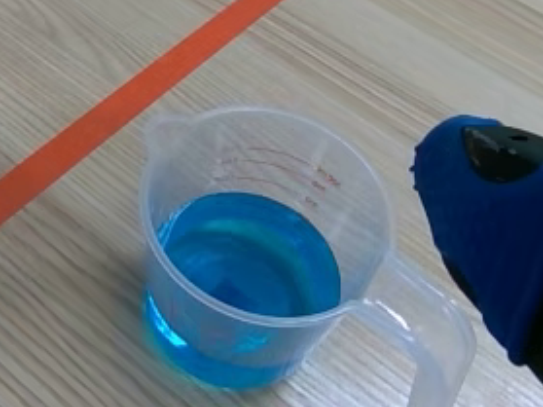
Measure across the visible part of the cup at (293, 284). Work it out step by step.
Physical span ≈ 10.5 cm
Opposite edges: (253, 386), (349, 145)
Apparent span = sqrt((349 - 253)^2 + (386 - 145)^2) = 259 px
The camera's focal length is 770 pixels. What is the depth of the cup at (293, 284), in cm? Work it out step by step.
Distance = focal length * physical span / apparent span = 770 * 10.5 / 259 = 31.2 cm
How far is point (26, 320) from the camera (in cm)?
33.1
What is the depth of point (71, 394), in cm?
31.3
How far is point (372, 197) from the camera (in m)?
0.297
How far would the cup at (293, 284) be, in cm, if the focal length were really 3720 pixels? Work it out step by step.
Distance = focal length * physical span / apparent span = 3720 * 10.5 / 259 = 150.8 cm
